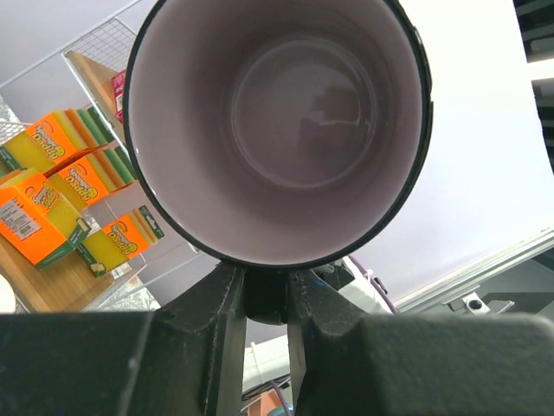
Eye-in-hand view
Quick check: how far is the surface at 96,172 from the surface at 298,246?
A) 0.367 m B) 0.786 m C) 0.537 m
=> C
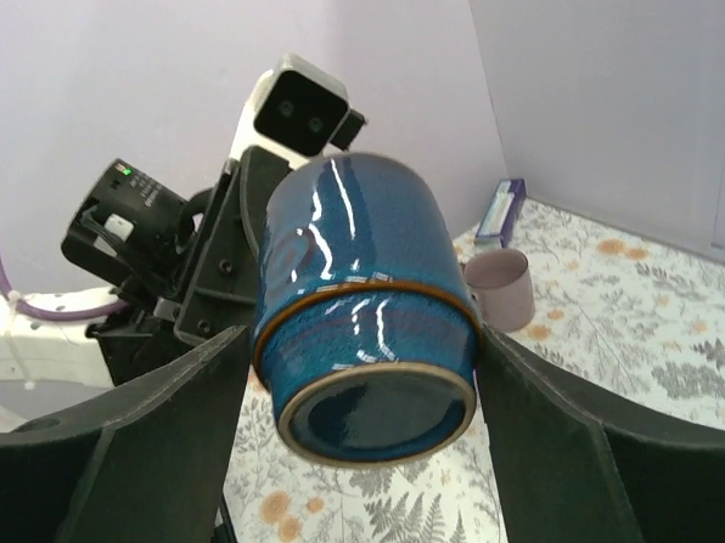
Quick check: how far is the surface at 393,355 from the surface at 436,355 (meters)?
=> 0.011 m
